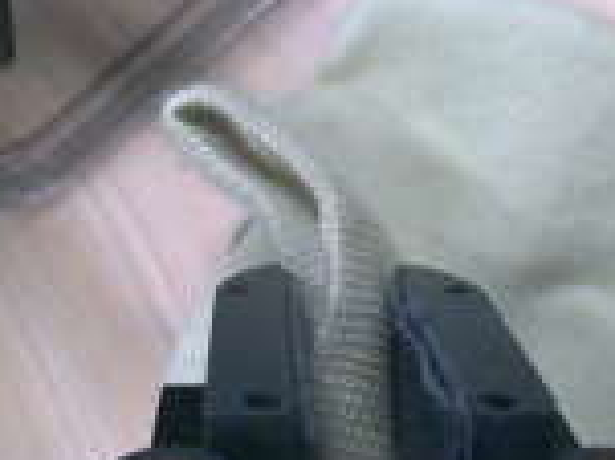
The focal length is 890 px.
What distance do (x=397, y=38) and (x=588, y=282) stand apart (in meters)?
0.05

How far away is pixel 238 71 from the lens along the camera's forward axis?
19.0 cm

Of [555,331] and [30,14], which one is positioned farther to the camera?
[30,14]

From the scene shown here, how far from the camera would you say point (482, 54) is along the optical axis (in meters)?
0.12

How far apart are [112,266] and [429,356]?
0.11 meters

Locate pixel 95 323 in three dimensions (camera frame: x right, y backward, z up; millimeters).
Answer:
(-42, -172, -19)

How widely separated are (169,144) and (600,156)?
10.8 centimetres

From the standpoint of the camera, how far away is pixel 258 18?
197 millimetres

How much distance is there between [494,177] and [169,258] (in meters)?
0.08

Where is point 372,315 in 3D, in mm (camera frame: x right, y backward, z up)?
(7, -95, -9)

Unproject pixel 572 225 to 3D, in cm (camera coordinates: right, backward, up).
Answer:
(3.0, -10.1, 0.0)

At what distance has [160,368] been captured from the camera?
15.9cm

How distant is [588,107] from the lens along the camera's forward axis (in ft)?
0.34

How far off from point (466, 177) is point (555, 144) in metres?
0.01

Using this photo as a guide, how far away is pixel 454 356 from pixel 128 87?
0.448 feet

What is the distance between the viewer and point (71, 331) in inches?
6.84

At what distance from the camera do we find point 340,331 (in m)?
0.09

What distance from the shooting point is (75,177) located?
19.6cm

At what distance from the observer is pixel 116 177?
19.1cm
